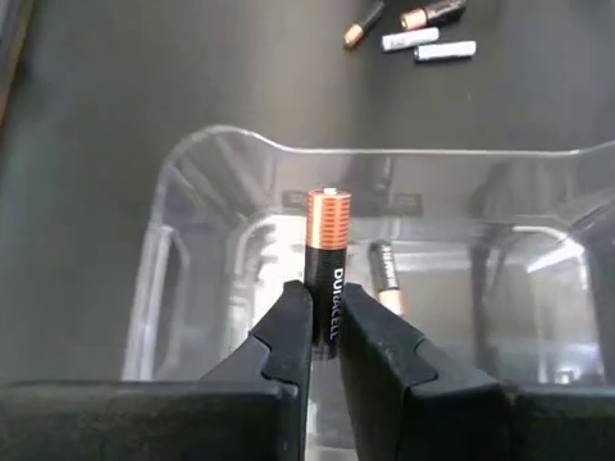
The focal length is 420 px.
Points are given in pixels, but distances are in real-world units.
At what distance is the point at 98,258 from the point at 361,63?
26.0 centimetres

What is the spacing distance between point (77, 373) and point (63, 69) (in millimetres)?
267

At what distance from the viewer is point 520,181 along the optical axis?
301 mm

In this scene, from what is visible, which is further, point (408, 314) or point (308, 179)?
point (308, 179)

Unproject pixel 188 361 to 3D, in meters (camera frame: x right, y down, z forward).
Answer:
(-0.082, 0.090, 0.280)

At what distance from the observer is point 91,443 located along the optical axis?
0.034 m

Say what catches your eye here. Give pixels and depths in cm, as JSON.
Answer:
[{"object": "black-and-copper battery", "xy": [323, 266], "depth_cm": 10.3}]

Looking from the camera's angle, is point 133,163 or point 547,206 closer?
point 547,206

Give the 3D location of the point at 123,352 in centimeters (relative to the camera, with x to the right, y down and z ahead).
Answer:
(-13.0, 8.7, 28.5)

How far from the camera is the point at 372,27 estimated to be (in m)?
0.351

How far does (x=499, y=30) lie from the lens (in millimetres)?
339

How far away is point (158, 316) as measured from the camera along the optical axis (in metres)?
0.291

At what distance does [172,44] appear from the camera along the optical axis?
36.3 cm

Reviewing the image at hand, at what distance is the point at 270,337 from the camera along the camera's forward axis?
74 mm

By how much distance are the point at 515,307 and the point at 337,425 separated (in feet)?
0.454

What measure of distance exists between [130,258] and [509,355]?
0.889 feet

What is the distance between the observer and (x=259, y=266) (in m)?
0.297

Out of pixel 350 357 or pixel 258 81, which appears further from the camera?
pixel 258 81
